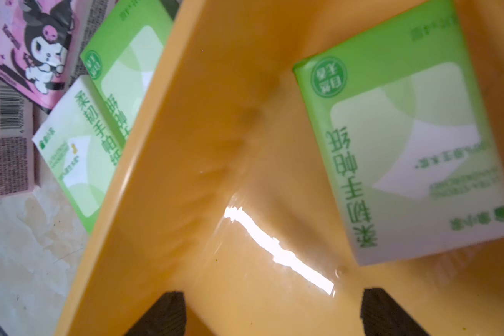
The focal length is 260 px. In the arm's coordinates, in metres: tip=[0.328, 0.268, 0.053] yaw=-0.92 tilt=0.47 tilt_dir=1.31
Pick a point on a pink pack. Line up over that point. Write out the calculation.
Pink pack: pixel (53, 3)
Spot straight below the gripper: (294, 261)
Error right in the picture ≈ -0.121 m
Error up in the picture ≈ 0.122 m
Picture right, in the arm's axes = (cos(yaw), sin(yaw)) = (cos(-0.92), sin(-0.92)) = (0.606, -0.796)
Picture up, in the arm's axes = (-sin(yaw), cos(yaw)) = (0.796, 0.606)
Move = error right × picture right + error up × picture up = -0.121 × (0.606, -0.796) + 0.122 × (0.796, 0.606) = (0.024, 0.170) m
Target = tip + move = (0.328, 0.268) + (0.024, 0.170) = (0.352, 0.438) m
Distance to move = √(0.024² + 0.170²) = 0.172 m
Already lined up (within 0.02 m)? 0.172 ≥ 0.02, so no
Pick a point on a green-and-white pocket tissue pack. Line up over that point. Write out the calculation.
Green-and-white pocket tissue pack: pixel (389, 89)
Spot straight below the gripper: (294, 261)
Error right in the picture ≈ 0.037 m
Error up in the picture ≈ 0.075 m
Picture right, in the arm's axes = (cos(yaw), sin(yaw)) = (cos(-0.92), sin(-0.92)) = (0.606, -0.796)
Picture up, in the arm's axes = (-sin(yaw), cos(yaw)) = (0.796, 0.606)
Move = error right × picture right + error up × picture up = 0.037 × (0.606, -0.796) + 0.075 × (0.796, 0.606) = (0.082, 0.016) m
Target = tip + move = (0.328, 0.268) + (0.082, 0.016) = (0.410, 0.284) m
Distance to move = √(0.082² + 0.016²) = 0.084 m
Already lined up (within 0.02 m)? 0.084 ≥ 0.02, so no
